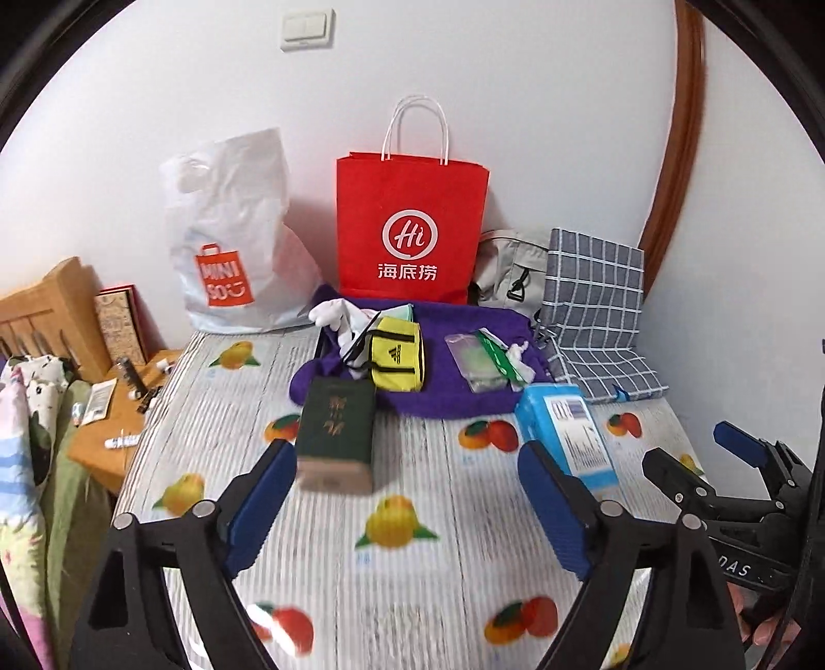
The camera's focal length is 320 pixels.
[request] Would the yellow pouch at (x=396, y=347) make it through a 5 inches-wide passage? (Y/N)
[reply] Y
[request] Q: distance between the stiff red bag at (x=411, y=215) and the white Miniso bag at (x=247, y=275)? Use inches.
[reply] 10
[request] The yellow pouch at (x=396, y=347) — depth? Use inches.
[reply] 17
